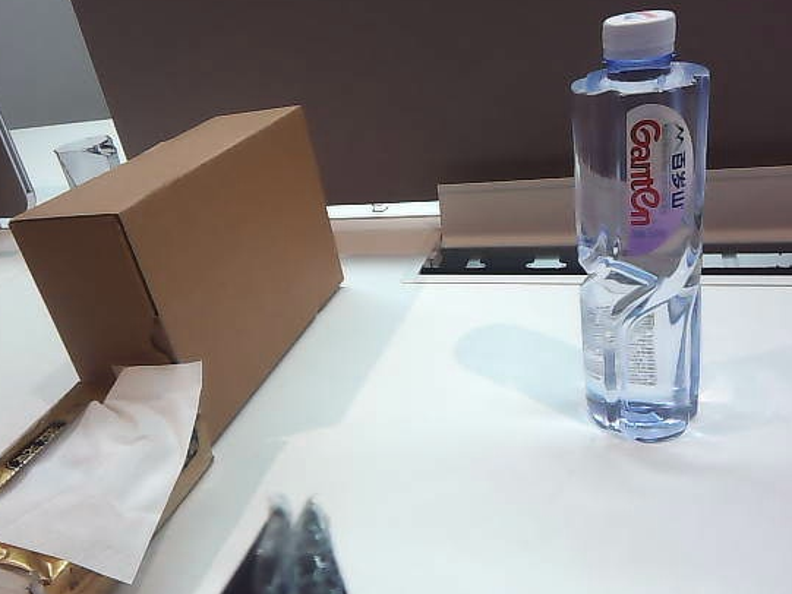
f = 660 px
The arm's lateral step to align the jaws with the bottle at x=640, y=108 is 5 inches to the right.
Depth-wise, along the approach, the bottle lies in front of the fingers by 9 inches.
